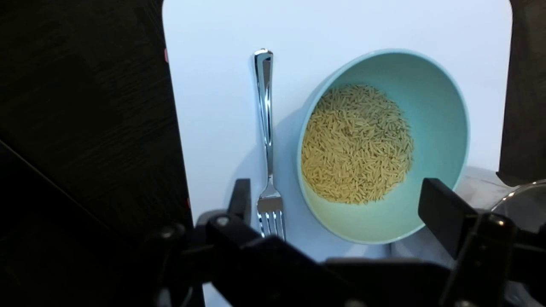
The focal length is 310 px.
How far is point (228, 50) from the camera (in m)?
0.260
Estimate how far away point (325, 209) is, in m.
0.288
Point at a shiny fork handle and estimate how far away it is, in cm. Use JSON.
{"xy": [262, 54], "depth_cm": 26.3}
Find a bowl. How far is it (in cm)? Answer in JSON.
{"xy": [406, 75], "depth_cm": 27.4}
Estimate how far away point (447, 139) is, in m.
0.288
